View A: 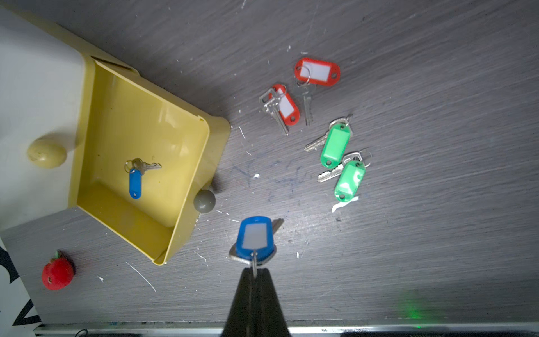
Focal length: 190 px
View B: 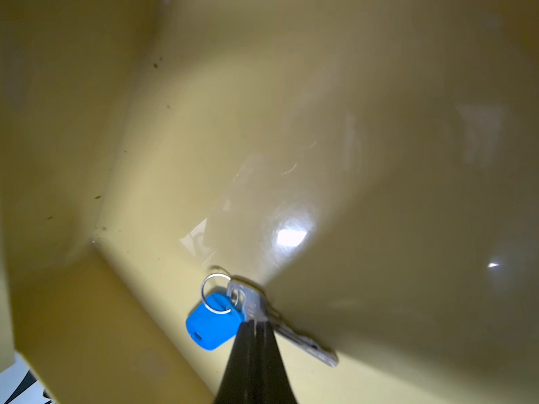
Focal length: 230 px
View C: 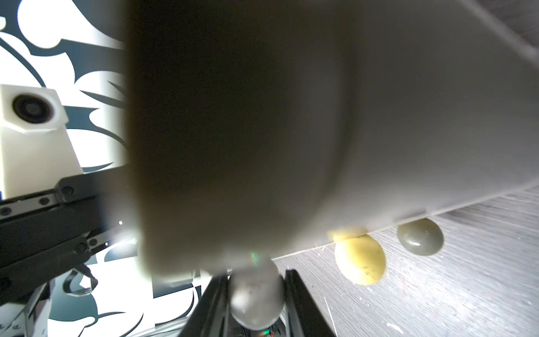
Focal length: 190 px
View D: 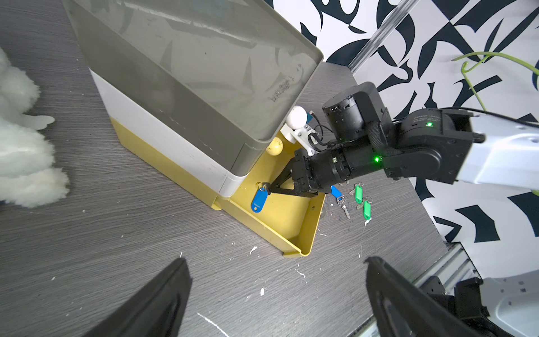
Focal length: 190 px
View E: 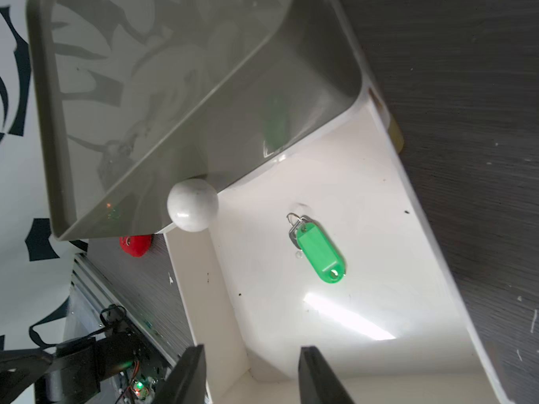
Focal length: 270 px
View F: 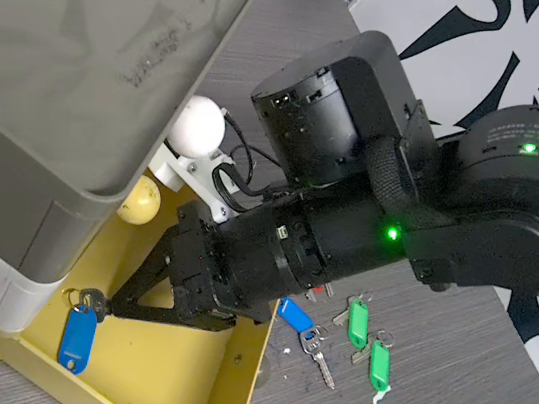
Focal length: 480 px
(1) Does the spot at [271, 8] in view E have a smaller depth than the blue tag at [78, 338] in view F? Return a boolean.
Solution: true
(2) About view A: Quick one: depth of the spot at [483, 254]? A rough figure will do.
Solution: 8 inches
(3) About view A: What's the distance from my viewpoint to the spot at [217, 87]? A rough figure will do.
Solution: 10 inches
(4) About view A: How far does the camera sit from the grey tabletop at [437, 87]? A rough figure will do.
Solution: 7 inches
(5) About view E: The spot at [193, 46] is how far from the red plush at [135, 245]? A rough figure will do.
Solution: 17 inches
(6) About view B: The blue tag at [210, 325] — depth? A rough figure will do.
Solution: 4 inches
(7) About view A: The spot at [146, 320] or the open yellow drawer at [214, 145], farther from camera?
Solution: the spot at [146, 320]
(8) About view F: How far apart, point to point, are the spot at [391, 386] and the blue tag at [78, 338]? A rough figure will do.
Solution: 13 inches
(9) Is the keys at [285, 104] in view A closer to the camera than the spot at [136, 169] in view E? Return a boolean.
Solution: false
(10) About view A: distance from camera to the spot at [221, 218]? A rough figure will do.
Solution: 11 inches
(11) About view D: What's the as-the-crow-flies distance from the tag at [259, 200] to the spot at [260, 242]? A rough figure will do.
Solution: 3 inches
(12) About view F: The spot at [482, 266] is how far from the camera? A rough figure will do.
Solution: 10 inches
